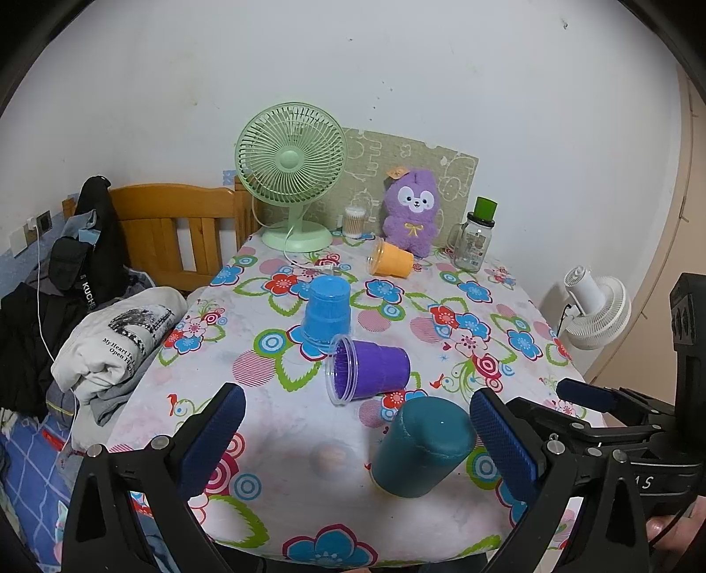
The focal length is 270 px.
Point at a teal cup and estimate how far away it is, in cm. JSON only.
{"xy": [421, 447], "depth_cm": 16.0}
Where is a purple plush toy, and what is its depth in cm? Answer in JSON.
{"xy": [410, 211], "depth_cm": 61.6}
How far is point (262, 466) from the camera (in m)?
0.222
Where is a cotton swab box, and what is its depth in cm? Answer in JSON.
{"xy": [355, 222], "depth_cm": 68.2}
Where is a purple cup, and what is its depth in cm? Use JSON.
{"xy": [368, 369], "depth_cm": 27.2}
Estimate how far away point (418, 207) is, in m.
0.615
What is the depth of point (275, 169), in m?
0.444
